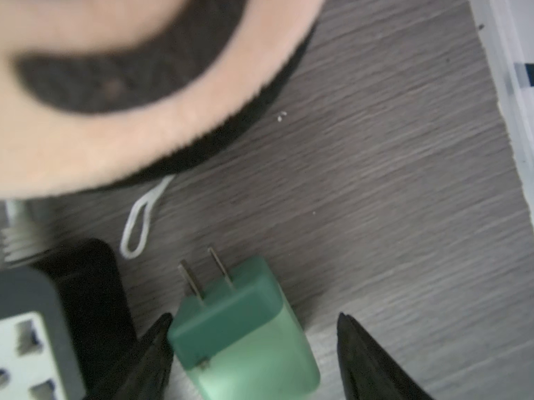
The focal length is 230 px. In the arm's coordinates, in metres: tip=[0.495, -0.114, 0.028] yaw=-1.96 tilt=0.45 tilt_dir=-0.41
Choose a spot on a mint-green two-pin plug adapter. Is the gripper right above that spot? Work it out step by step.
Mint-green two-pin plug adapter: pixel (245, 325)
Where the gripper would land: (261, 326)
Offset right in the picture ≈ -0.006 m
Offset up in the picture ≈ 0.008 m
Picture right, in the arm's axes = (cos(yaw), sin(yaw)) = (cos(-1.96), sin(-1.96)) = (-0.379, -0.925)
Picture up, in the arm's axes = (-sin(yaw), cos(yaw)) = (0.925, -0.379)
Move = offset right × picture right + offset up × picture up = -0.006 × (-0.379, -0.925) + 0.008 × (0.925, -0.379) = (0.010, 0.003) m
Target = tip + move = (0.495, -0.114) + (0.010, 0.003) = (0.505, -0.111) m
Length of the move = √(0.010² + 0.003²) = 0.010 m
Lined up (within 0.02 m)? 0.010 < 0.02, so yes
